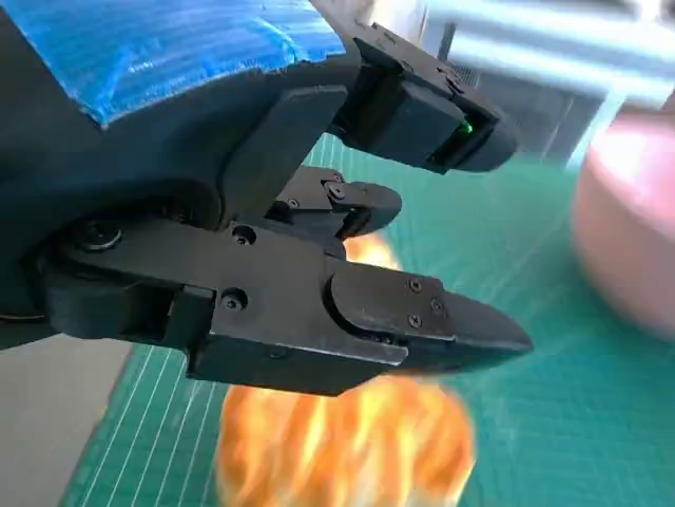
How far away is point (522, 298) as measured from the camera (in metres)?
0.293

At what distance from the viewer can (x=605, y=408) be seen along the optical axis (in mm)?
238

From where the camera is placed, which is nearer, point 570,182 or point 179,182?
point 179,182

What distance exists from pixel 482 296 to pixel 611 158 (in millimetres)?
157

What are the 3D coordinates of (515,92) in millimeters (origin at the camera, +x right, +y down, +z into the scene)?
(556, -508, 1276)

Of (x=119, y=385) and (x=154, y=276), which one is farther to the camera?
(x=119, y=385)

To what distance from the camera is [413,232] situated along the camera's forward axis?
328 millimetres

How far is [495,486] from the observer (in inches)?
7.80

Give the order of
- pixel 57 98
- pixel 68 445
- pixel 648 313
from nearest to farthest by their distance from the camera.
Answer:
pixel 57 98 < pixel 68 445 < pixel 648 313

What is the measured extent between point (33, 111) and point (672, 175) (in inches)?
17.00

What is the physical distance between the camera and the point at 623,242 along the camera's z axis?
255 millimetres

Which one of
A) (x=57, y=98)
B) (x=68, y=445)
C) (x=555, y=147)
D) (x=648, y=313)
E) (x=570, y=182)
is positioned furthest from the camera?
(x=555, y=147)

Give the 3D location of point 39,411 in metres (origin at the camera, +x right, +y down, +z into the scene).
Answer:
(-0.139, 0.073, 0.192)

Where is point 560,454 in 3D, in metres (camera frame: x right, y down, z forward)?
(0.117, 0.104, 0.214)

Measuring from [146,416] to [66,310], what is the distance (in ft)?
0.526

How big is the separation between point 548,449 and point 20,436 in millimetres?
256

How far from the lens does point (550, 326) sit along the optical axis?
0.277 meters

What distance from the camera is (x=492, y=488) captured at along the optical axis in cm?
19.7

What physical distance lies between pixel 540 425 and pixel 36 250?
24.6cm

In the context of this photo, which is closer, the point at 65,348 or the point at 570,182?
the point at 65,348

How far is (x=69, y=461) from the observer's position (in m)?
0.179

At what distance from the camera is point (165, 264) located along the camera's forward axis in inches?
2.51
